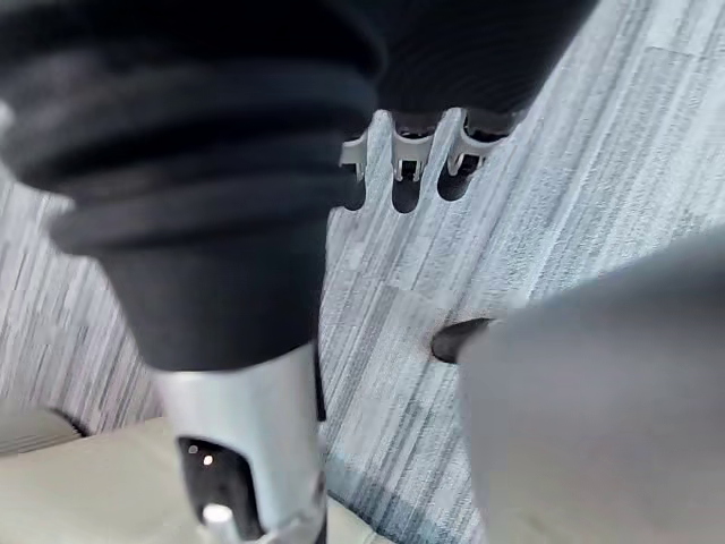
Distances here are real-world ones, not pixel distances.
The segment joining the spot at <443, 434> and the spot at <539, 127> has a length of 494 mm.
The segment joining the spot at <433, 425> and the spot at <74, 528> has a length of 449 mm.
The segment joining the spot at <624, 81> and the spot at <639, 85> has a length of 20 mm.
From where the picture was taken, the spot at <443, 434> is about 532 mm away.
The camera is separated from the spot at <535, 224> by 509 mm.
